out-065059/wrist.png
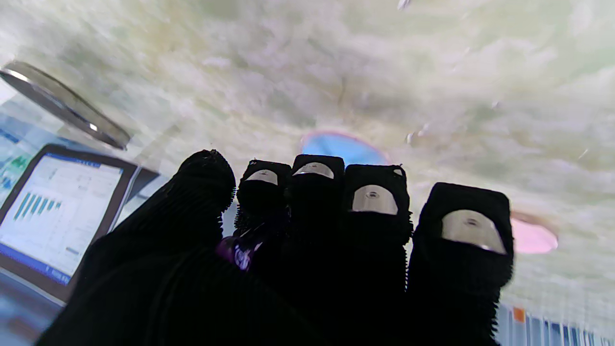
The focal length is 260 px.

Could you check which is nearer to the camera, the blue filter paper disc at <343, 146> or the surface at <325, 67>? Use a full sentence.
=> Between the blue filter paper disc at <343, 146> and the surface at <325, 67>, the one closer to the camera is the surface at <325, 67>.
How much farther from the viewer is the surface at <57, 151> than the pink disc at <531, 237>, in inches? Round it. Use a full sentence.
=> The camera's distance to the surface at <57, 151> is greater than its distance to the pink disc at <531, 237> by 23 inches.
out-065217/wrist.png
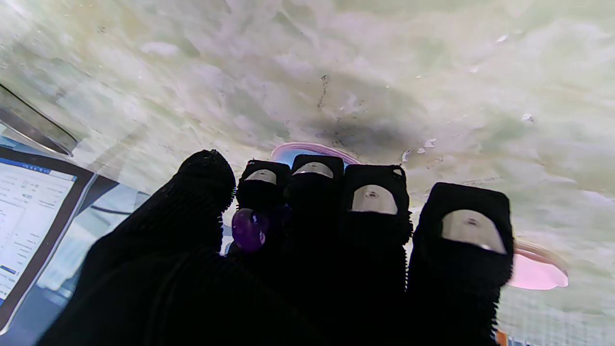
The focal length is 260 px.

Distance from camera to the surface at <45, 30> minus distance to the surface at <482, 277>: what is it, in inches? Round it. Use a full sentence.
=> The surface at <45, 30> sits deeper in the scene than the surface at <482, 277>, by 4 inches.
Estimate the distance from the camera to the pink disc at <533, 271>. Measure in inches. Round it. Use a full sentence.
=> In this image, the depth of the pink disc at <533, 271> is roughly 8 inches.
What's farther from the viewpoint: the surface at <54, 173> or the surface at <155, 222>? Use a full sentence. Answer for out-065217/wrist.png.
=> Comparing the surface at <54, 173> with the surface at <155, 222>, the object at greater depth is the surface at <54, 173>.
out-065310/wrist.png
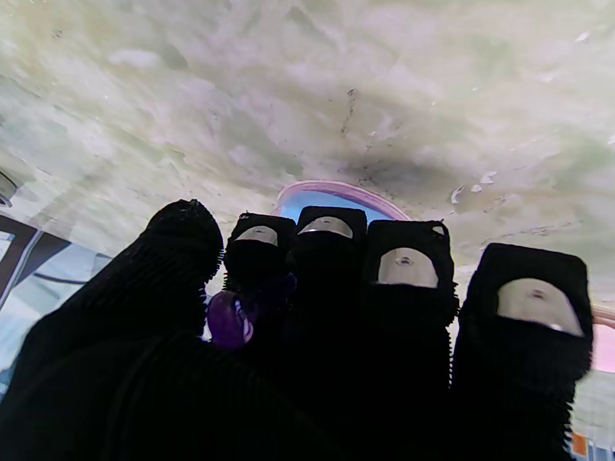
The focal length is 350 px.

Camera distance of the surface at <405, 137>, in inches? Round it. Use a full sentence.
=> Relative to the camera, the surface at <405, 137> sits at a depth of 5 inches.
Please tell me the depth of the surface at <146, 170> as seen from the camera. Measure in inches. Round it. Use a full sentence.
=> By my estimate, the surface at <146, 170> is 9 inches from the camera.
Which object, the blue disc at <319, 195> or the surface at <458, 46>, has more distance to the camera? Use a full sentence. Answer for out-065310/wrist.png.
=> In terms of distance to the camera, between the blue disc at <319, 195> and the surface at <458, 46> the larger belongs to the blue disc at <319, 195>.
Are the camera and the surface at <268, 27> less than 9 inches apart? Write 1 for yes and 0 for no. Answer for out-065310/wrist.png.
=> 1
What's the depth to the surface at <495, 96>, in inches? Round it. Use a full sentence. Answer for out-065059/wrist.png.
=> The camera sees the surface at <495, 96> at a depth of 5 inches.
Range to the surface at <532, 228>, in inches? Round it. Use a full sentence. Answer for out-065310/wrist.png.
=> From the lens, the surface at <532, 228> is about 6 inches away.
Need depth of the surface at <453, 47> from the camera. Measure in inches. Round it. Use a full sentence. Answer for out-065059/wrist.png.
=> Seen from the camera, the surface at <453, 47> lies at a depth of 5 inches.
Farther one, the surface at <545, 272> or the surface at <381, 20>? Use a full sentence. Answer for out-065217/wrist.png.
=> As for the surface at <545, 272> and the surface at <381, 20>, the farther away is the surface at <545, 272>.
